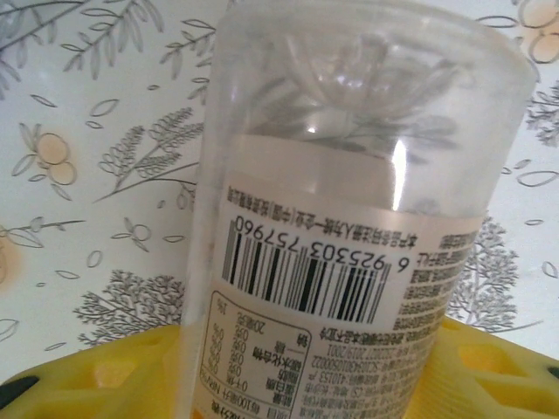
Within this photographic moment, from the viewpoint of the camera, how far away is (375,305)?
2.38 inches

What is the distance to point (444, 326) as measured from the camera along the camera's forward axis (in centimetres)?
8.4

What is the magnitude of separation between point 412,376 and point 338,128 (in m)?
0.063

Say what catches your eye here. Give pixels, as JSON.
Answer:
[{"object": "clear bottle", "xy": [349, 200]}]

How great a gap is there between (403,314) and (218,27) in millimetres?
85

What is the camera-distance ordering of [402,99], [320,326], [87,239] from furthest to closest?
1. [87,239]
2. [402,99]
3. [320,326]

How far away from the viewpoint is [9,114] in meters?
0.102

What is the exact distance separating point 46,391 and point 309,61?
0.092m

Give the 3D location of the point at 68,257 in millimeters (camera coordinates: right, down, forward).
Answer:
(-73, 16, 116)

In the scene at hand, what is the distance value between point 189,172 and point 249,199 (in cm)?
5.1

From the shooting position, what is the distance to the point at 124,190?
0.107 m

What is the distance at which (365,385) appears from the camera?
0.211 ft

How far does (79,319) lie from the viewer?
0.403ft

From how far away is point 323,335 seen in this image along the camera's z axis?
6.1 centimetres

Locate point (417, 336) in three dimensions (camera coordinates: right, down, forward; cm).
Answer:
(2.6, 2.5, 6.6)

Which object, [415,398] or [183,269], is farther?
[183,269]

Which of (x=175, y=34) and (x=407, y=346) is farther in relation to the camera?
(x=175, y=34)

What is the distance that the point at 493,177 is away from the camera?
0.329 feet
